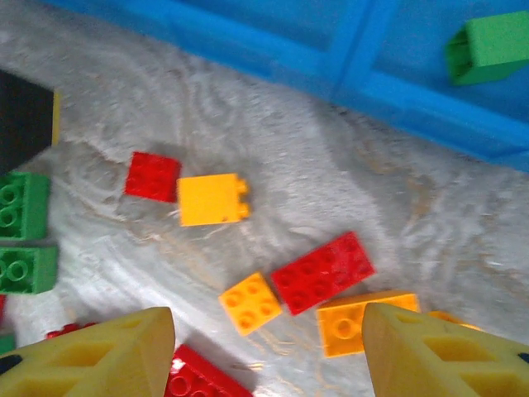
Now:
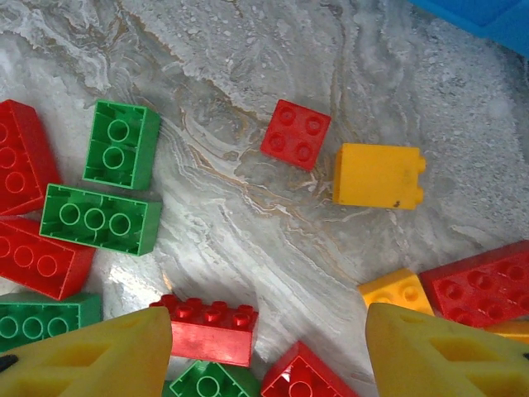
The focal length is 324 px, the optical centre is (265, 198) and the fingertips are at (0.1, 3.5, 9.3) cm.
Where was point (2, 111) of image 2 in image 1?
out of view
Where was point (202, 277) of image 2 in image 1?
[98, 304]
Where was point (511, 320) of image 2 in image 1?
[334, 296]
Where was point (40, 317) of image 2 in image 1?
out of view
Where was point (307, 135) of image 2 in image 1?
[157, 175]
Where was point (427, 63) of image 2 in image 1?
[252, 104]
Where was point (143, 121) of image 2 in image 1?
[28, 183]
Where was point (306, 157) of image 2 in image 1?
[159, 192]
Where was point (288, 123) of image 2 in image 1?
[141, 169]
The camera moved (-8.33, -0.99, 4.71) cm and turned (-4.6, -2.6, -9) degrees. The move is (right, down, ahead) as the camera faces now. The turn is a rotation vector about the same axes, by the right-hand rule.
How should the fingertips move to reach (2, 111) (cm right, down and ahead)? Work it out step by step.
In image 1: out of view, so can't triangulate
Estimated depth: about 19.5 cm
Right of the camera: about -16.1 cm
Down from the camera: about -5.3 cm
From the fingertips = (right, down, depth) - fingertips = (-16.1, -5.3, 19.5) - (0.1, 3.5, 9.3) = (-16.2, -8.8, 10.2) cm
Between the fingers? no
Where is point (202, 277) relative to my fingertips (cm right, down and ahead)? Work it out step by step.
In image 1: (98, 304)
Lens distortion: small
Without the rotation = (98, 304) rotated by (4.6, 2.6, 9) degrees = (107, 249)
Parallax in x = 107 - 202 = -95 px
Pixels from centre = 107 - 265 = -158 px
Depth = (focal length * move right - pixels from centre * move ahead) / parallax = (324 * (-8.33) - (-158) * 4.71) / (-95) = (-2698.92 - (-744.18)) / (-95) = -1954.74 / (-95) = 20.6 cm
Right of the camera = (x - centre x) * depth / focal length = (202 - 265) * 20.6 / 324 = -4.0 cm
Down from the camera = (y - centre y) * depth / focal length = (277 - 198) * 20.6 / 324 = 5.0 cm
From the fingertips = (right, down, depth) - fingertips = (-4.0, 5.0, 20.6) - (0.1, 3.5, 9.3) = (-4.1, 1.5, 11.3) cm
Between the fingers? no
